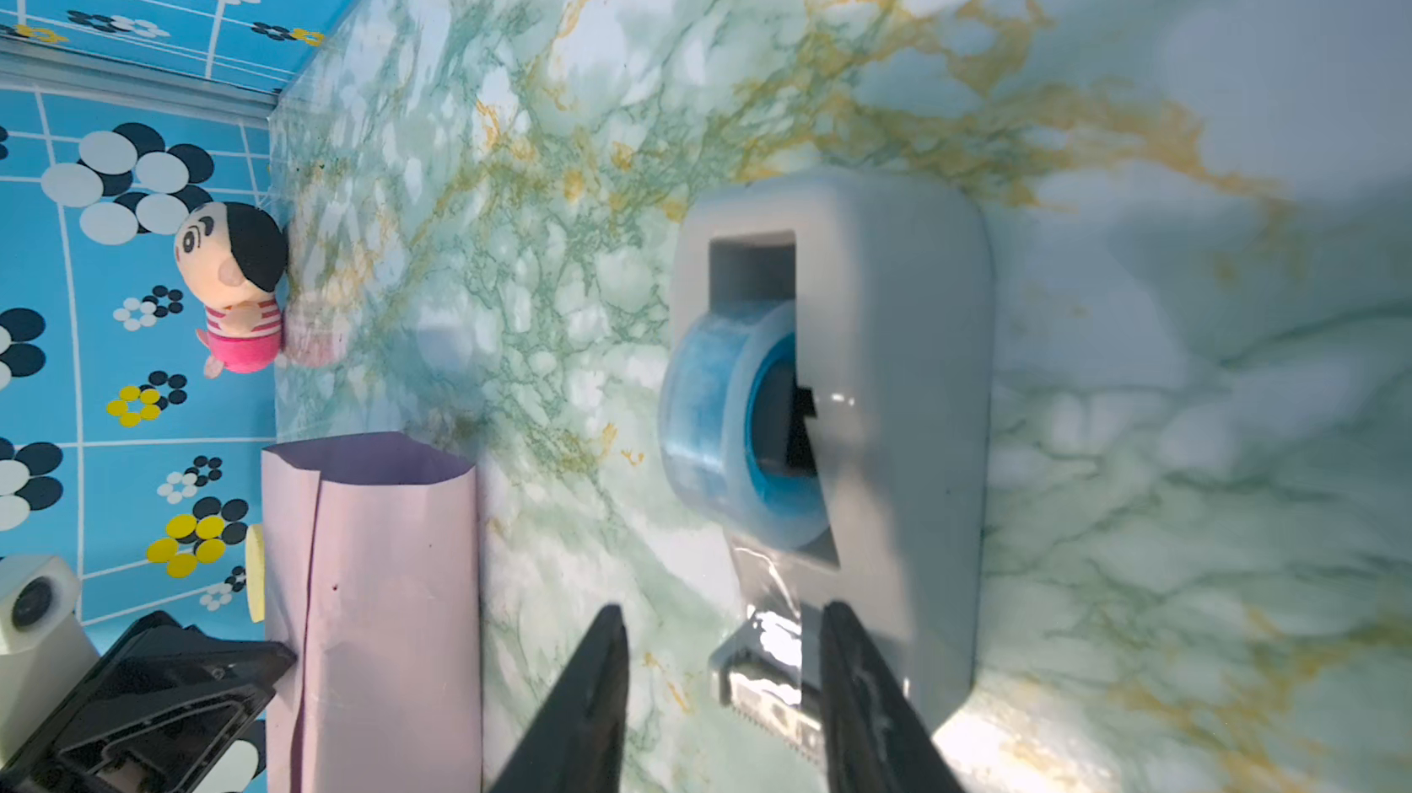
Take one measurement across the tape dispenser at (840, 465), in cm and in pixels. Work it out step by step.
Physical size ~ 7.0 cm
Edges: (662, 458), (984, 472)
Size in the image = sqrt((984 - 662)**2 + (472 - 458)**2) = 322 px
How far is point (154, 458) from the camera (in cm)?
68.5
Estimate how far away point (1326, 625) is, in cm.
9.2
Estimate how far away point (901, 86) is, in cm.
13.9
